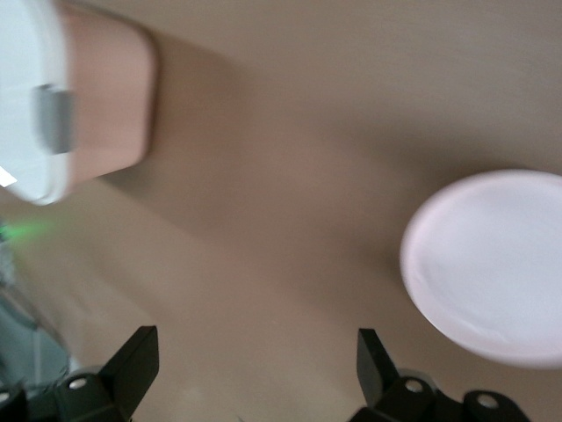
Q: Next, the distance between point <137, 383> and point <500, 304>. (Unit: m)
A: ~0.34 m
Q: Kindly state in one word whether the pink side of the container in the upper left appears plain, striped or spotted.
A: Plain
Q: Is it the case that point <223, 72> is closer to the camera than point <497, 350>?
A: No
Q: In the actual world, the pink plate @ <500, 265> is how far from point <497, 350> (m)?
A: ~0.09 m
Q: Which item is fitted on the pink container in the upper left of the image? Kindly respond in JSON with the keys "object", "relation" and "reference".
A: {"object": "white lid", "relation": "on", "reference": "pink container"}
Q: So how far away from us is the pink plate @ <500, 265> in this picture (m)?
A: ~0.32 m
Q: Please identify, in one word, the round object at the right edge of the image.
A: Plate
